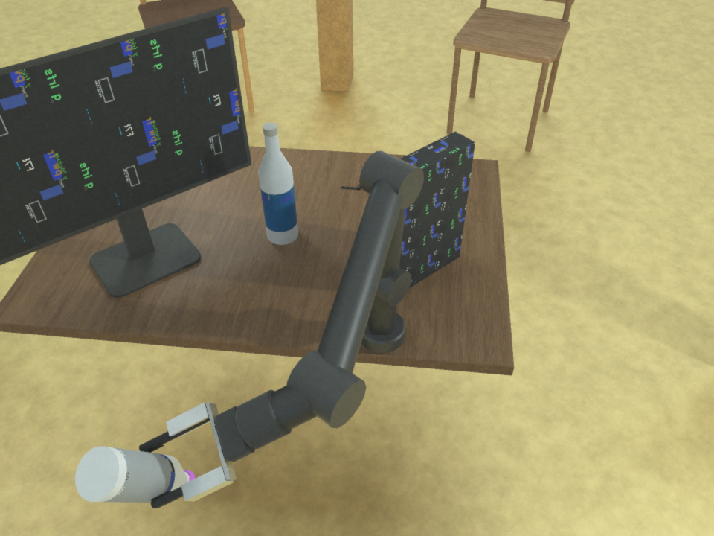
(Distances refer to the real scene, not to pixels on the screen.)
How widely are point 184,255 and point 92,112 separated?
0.396 meters

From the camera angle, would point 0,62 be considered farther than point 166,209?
Yes

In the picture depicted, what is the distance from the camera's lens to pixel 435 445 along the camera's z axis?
6.077ft

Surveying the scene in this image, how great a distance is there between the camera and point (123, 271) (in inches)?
57.09

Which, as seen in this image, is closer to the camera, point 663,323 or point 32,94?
point 32,94

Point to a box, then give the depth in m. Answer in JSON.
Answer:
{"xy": [437, 206], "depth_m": 1.309}

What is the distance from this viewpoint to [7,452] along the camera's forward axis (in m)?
1.849

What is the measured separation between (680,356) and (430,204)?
1.272 meters

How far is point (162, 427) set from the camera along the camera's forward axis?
1.904m

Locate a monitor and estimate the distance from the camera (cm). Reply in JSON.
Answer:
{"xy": [119, 143], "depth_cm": 128.1}

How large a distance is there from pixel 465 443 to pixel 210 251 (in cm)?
92.8

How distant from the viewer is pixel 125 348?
212.4 cm

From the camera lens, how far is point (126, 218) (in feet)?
4.598

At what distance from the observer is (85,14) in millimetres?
4134

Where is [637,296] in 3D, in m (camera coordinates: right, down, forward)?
(0.999, 0.102, 2.273)

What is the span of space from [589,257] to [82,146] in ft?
6.093

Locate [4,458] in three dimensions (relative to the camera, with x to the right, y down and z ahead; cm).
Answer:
(-101.5, 55.0, 183.5)

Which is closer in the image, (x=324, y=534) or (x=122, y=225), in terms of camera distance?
(x=122, y=225)

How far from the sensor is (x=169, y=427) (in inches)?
35.57
